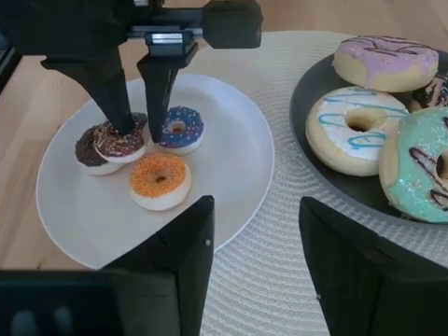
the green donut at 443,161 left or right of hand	right
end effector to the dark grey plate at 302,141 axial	15 centimetres
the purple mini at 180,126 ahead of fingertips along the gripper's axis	17 centimetres
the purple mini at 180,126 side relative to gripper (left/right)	left
